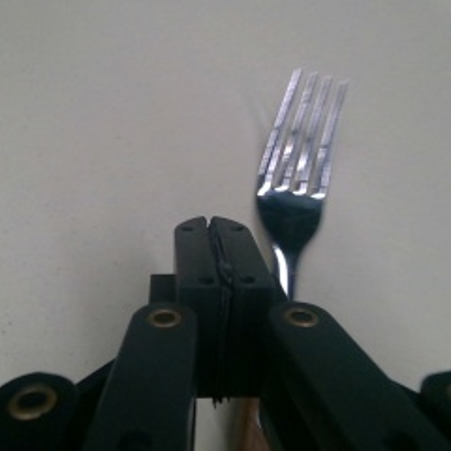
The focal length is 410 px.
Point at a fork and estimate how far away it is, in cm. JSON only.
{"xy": [295, 164], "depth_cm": 14.9}
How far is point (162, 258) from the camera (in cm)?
13.1
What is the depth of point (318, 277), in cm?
13.1
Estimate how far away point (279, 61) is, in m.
0.17
